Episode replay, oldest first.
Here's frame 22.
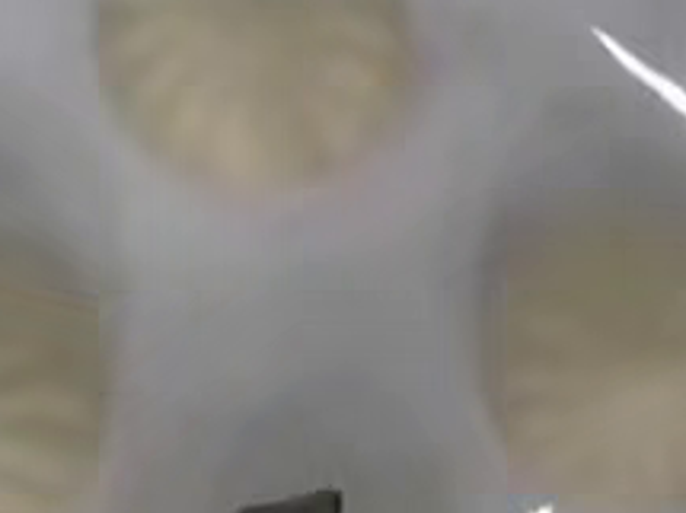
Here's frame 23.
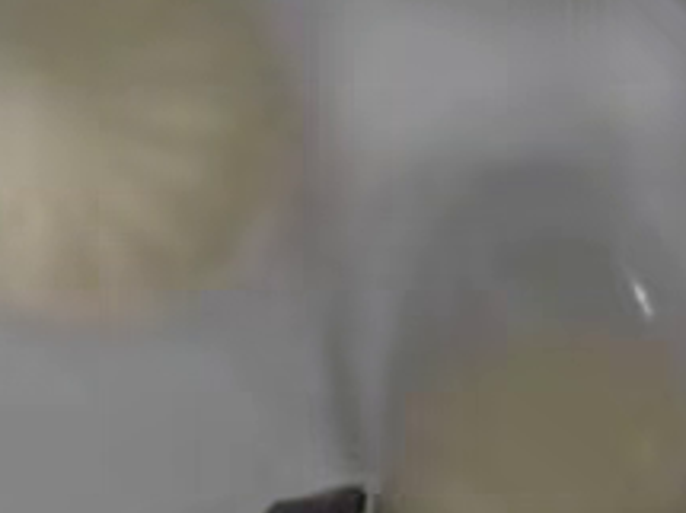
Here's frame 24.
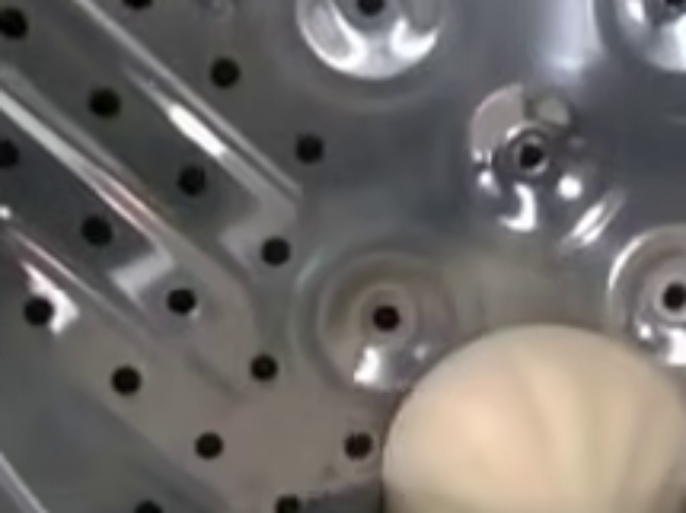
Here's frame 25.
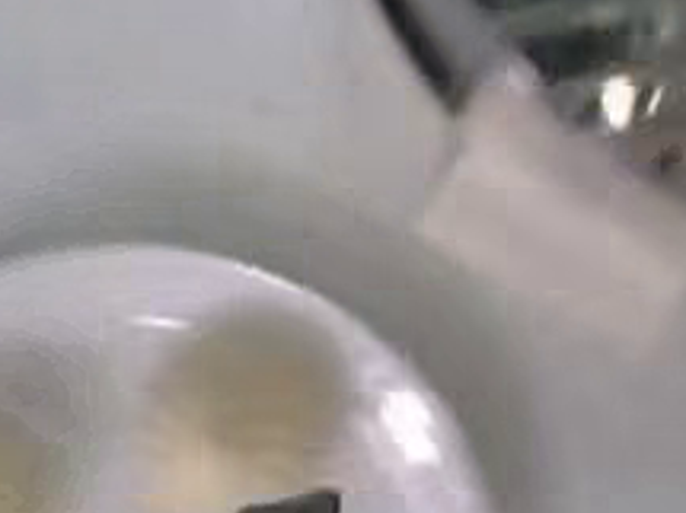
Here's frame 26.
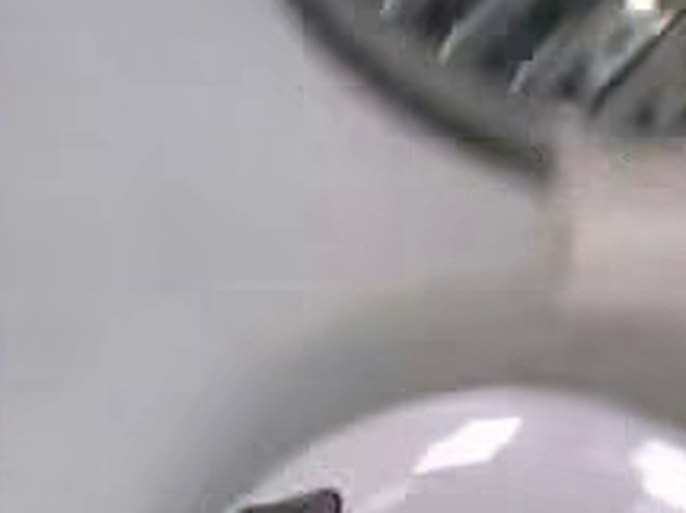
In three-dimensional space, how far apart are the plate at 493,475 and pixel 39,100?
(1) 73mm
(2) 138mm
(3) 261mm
3
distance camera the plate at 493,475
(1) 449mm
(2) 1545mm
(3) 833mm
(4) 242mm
1
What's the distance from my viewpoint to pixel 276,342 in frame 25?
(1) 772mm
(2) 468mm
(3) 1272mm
2
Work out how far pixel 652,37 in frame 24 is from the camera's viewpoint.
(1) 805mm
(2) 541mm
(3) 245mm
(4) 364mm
3
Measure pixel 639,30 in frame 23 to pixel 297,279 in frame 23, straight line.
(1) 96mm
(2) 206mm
1
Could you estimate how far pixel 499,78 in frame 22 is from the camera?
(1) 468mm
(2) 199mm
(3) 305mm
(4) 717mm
3
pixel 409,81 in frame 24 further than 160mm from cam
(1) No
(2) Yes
2
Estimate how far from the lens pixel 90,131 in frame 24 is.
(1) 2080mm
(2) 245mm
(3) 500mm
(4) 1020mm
2
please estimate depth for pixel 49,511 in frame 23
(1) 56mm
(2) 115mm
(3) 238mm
3
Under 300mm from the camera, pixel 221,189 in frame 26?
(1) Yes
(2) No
2
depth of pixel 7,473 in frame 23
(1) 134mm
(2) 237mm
2
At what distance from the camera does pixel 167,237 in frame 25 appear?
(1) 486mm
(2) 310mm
1
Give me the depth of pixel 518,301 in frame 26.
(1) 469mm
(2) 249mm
1
